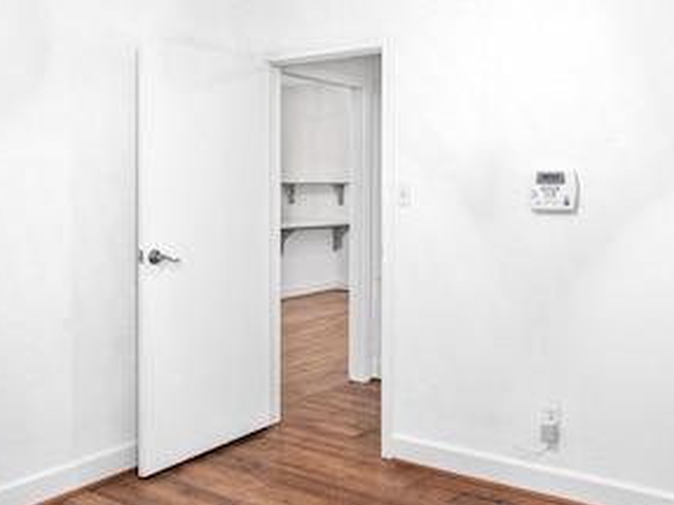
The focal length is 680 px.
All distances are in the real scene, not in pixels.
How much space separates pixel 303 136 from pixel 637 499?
5.72 metres

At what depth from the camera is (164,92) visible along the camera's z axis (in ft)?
10.9

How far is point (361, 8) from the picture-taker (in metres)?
3.38

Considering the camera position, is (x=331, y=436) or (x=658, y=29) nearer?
(x=658, y=29)

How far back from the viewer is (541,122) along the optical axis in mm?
2800

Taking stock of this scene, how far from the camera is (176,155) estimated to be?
3.40 m

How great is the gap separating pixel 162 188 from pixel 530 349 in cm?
186

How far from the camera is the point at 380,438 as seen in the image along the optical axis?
3.69m

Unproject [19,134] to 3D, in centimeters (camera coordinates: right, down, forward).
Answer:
(-127, -50, 304)

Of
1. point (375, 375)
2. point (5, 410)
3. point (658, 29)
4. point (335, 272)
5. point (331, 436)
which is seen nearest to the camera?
point (658, 29)

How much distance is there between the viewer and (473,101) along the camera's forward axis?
3.00 m

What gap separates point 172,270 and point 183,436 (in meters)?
0.81

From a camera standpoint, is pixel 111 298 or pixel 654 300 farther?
pixel 111 298

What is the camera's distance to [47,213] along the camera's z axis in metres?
3.16

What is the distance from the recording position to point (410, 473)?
324 cm

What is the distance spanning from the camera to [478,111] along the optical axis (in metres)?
2.99

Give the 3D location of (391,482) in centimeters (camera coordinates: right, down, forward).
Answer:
(27, 104, 315)

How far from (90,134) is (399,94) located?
55.5 inches

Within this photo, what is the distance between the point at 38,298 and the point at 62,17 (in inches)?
47.7

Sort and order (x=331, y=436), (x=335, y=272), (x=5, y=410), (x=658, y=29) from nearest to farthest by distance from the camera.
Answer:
(x=658, y=29), (x=5, y=410), (x=331, y=436), (x=335, y=272)

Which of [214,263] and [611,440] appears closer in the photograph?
[611,440]

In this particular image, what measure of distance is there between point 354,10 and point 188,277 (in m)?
1.56

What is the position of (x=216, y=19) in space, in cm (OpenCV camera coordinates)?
(-61, -125, 372)
